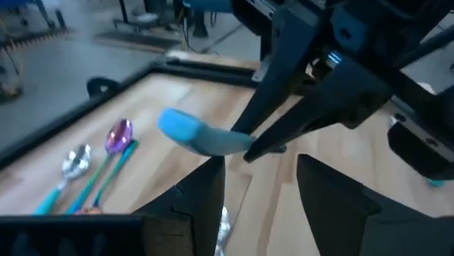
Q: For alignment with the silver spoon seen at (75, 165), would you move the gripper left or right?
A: left
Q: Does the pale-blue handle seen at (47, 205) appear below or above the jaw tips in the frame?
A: below
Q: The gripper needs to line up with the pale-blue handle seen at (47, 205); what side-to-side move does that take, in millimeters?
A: left: 253
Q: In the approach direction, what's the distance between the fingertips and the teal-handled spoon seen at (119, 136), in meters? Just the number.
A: 0.281
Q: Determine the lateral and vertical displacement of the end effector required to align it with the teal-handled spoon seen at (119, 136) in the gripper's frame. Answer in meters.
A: left: 0.212 and down: 0.110
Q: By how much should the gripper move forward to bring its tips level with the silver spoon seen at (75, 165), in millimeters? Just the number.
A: 223
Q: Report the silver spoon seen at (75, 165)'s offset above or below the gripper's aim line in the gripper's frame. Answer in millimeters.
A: down: 132
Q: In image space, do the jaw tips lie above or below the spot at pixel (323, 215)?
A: above
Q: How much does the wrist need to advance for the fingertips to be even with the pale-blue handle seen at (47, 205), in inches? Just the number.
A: 6.1
